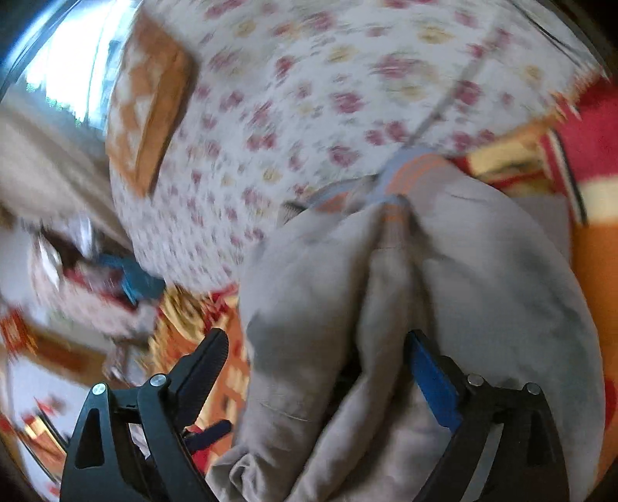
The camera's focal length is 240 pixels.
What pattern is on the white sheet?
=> Pink and red flowers
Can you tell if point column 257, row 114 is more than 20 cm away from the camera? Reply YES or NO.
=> YES.
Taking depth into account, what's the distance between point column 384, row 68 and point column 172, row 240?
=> 64.9 cm.
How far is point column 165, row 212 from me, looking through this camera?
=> 50.3 cm.
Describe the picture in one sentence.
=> A gripper's dark jaws reach toward a crumpled grey garment lying on a bed with a floral sheet and colourful bedding.
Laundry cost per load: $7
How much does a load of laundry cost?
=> $7 per load
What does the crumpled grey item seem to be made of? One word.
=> Fabric
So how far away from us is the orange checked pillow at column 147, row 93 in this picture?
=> 24.0 cm.
